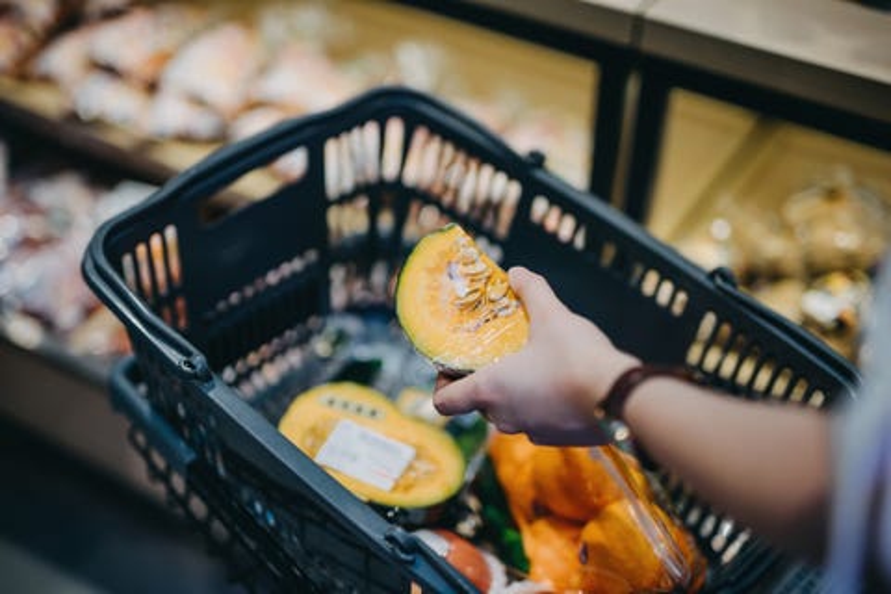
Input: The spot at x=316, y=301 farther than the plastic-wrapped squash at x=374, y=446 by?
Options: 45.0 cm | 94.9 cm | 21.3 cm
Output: 21.3 cm
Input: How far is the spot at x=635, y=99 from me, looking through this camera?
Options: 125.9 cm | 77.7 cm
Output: 125.9 cm
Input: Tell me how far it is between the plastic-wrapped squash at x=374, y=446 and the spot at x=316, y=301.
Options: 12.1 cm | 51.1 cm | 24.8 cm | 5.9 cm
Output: 24.8 cm
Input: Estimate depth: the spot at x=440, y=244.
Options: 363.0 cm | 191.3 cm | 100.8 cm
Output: 100.8 cm
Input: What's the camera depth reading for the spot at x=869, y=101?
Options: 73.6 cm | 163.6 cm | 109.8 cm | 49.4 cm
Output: 109.8 cm
